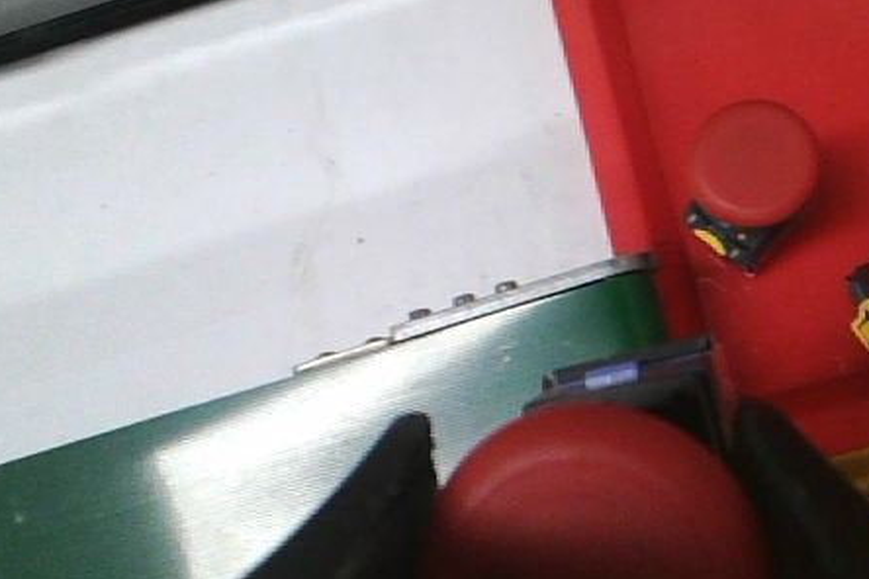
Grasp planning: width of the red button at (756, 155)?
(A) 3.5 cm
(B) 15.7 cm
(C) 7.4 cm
A
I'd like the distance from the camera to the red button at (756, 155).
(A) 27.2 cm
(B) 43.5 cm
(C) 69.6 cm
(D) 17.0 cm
A
